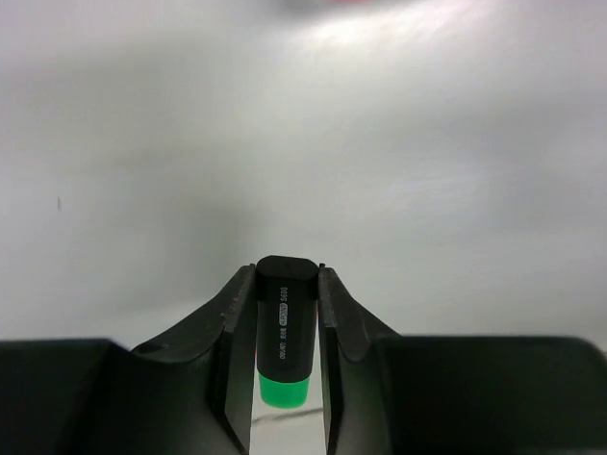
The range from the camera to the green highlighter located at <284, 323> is 5.2 inches.
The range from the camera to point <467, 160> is 9.4 inches.
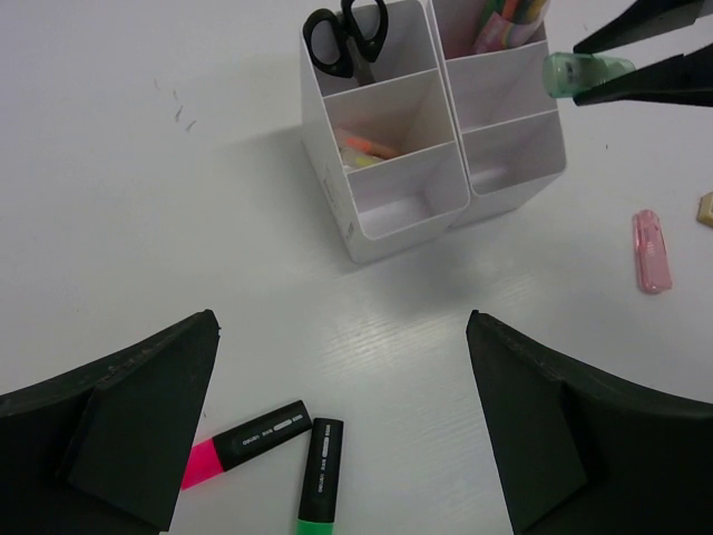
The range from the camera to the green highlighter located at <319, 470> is 13.0 inches.
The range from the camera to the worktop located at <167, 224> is 15.0 inches.
